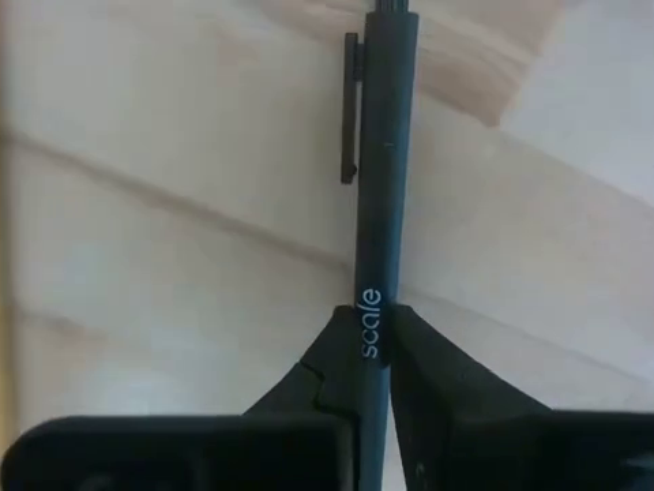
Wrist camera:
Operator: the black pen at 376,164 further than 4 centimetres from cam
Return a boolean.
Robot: true
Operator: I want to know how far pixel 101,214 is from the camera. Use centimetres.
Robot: about 11 centimetres
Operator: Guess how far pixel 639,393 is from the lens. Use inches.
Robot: about 5 inches
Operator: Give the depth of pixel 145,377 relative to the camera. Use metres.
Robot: about 0.12 metres
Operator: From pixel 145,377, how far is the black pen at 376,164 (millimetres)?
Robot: about 88 millimetres
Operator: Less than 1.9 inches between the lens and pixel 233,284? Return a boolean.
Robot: false
